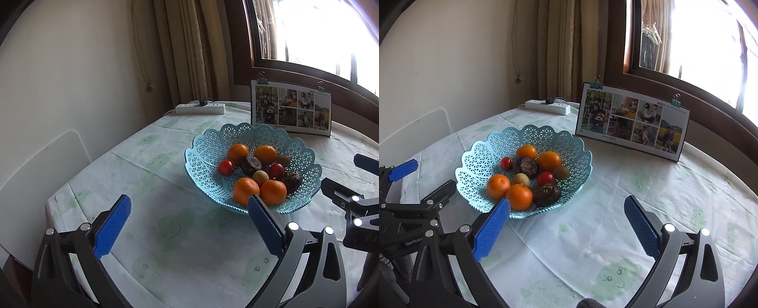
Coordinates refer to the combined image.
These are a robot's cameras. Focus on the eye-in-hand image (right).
Q1. What's the depth of the white power strip at pixel (547, 106) in this frame in millimeters?
A1. 516

Q2. The light blue lattice basket at pixel (479, 166) from the photo board at pixel (634, 120), distance in millimeters?
A2. 356

Q3. What is the true 3D distance from the white power strip at pixel (547, 106) to the table at pixel (616, 213) in millimeters?
A3. 440

